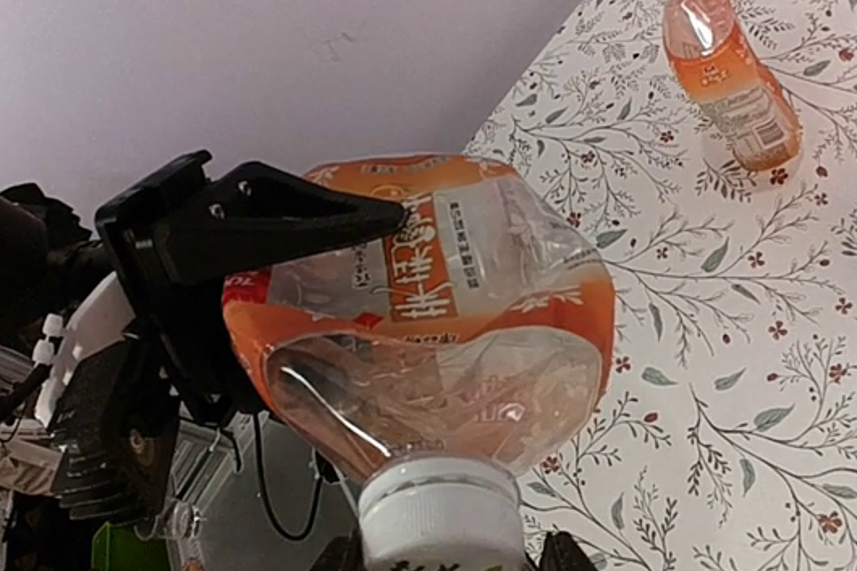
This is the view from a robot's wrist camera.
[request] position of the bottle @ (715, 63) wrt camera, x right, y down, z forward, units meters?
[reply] (0.185, -0.143, 0.323)
